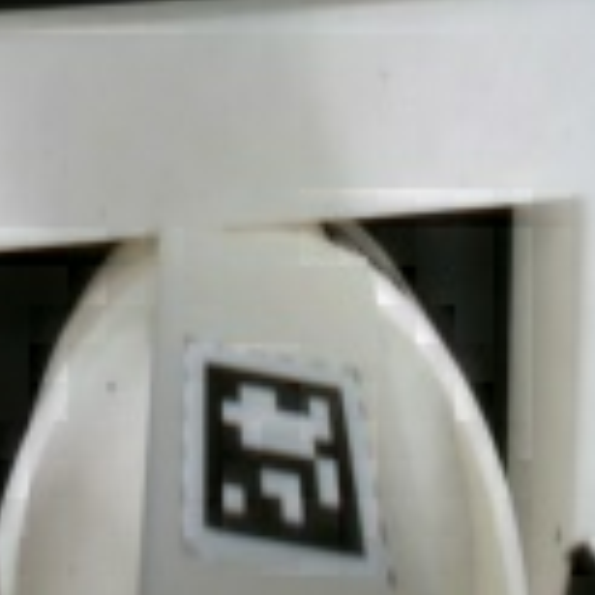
Question: Estimate the camera's range to the spot at pixel (89, 205).
Answer: 123 mm.

Question: Estimate the distance that separates the spot at pixel (403, 50) and the spot at pixel (379, 558).
Answer: 53 mm.

Question: Identify the one closer to the camera: the spot at pixel (374, 486) or the spot at pixel (418, 104).
Answer: The spot at pixel (374, 486).

Question: The spot at pixel (403, 50) — depth?
Answer: 126 mm.

Question: If I'm looking through this camera, how far away is the spot at pixel (2, 133)?
Answer: 119 mm.

